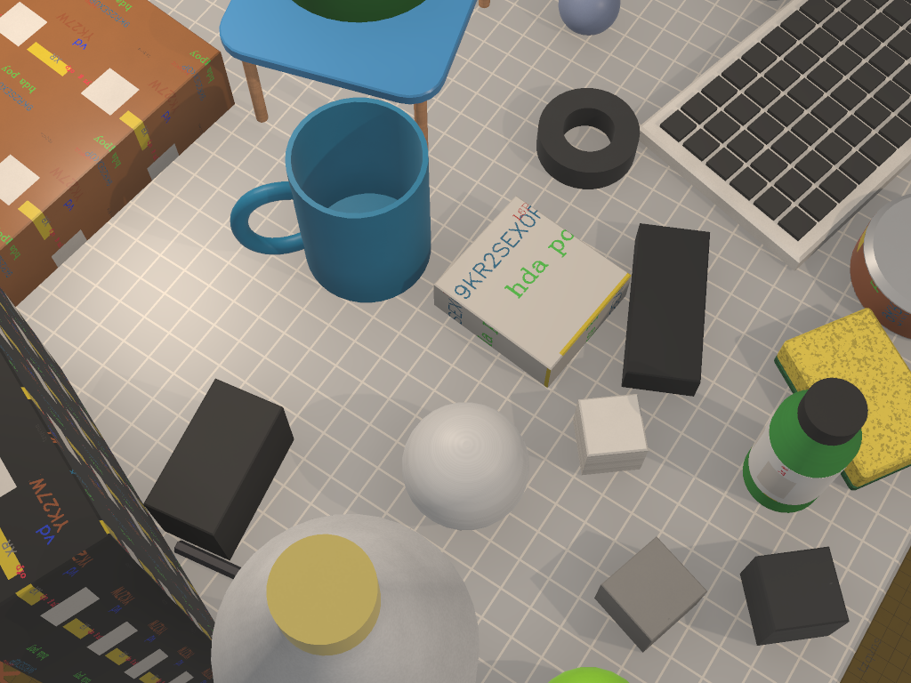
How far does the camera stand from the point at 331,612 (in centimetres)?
32.0

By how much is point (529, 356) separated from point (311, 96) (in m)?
0.235

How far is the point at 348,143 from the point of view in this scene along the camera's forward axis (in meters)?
0.682

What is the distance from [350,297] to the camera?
27.63 inches

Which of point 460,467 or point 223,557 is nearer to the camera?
point 460,467

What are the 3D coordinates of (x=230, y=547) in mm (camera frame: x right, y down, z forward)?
(-118, 108, 633)

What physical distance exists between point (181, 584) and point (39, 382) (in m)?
0.137

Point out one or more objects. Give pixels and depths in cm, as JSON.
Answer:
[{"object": "block", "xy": [649, 594], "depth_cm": 60.3}]

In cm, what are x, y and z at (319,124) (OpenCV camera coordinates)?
(-7.4, -11.8, 65.3)

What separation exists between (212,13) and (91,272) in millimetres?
202

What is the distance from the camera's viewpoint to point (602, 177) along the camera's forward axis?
2.389 ft

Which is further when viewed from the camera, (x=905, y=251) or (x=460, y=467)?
(x=905, y=251)

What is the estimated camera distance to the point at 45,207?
67.0 centimetres

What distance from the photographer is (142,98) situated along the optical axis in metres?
0.701

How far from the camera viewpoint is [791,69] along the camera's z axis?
75.6cm

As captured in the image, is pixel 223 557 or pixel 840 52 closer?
pixel 223 557

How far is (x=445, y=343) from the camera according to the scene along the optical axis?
695mm

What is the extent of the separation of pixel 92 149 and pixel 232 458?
20.7 cm
